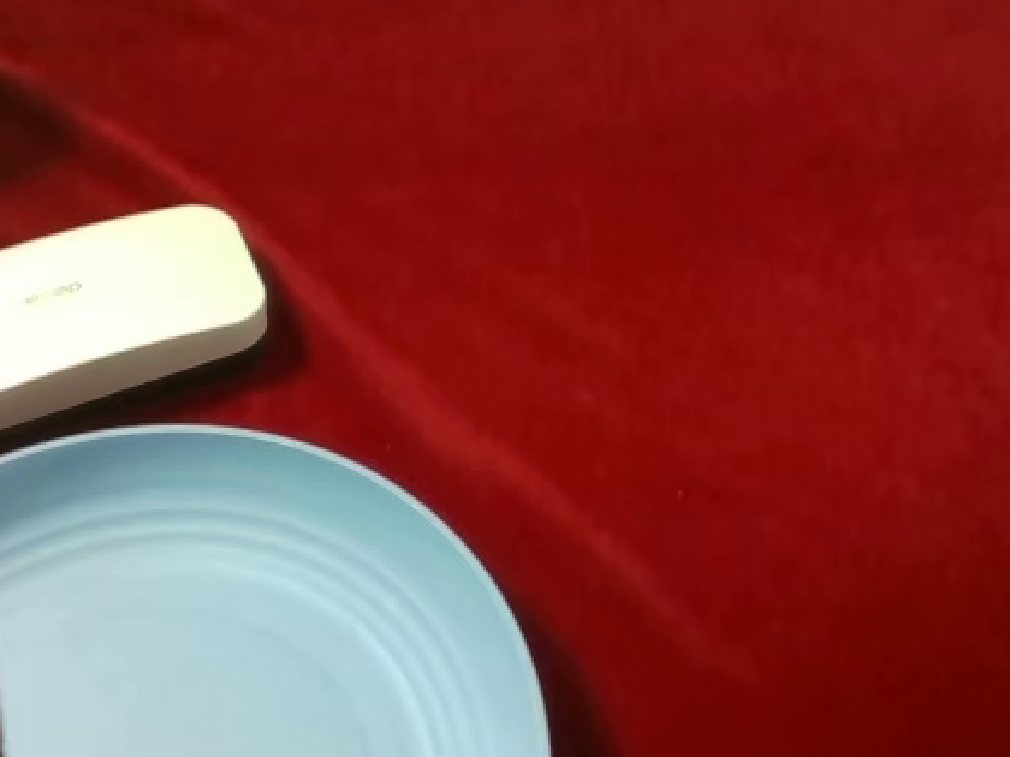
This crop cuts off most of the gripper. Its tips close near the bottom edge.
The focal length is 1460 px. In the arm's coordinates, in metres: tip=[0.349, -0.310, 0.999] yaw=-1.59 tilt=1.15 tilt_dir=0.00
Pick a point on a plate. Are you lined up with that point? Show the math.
Plate: at (294, 743)
Going straight down, the gripper lands: below the picture
Gap right in the picture ≈ -0.060 m
Gap up in the picture ≈ 0.134 m
Picture right, in the arm's axes = (cos(yaw), sin(yaw)) = (cos(-1.59), sin(-1.59)) = (-0.019, -1.000)
Picture up, in the arm's axes = (-sin(yaw), cos(yaw)) = (1.000, -0.019)
Move = gap right · picture right + gap up · picture up = -0.060 · (-0.019, -1.000) + 0.134 · (1.000, -0.019) = (0.135, 0.057) m
Goal = tip + move = (0.349, -0.310) + (0.135, 0.057) = (0.484, -0.253) m
Length of the move = √(0.135² + 0.057²) = 0.147 m
Lined up (within 0.02 m)? 0.147 ≥ 0.02, so no
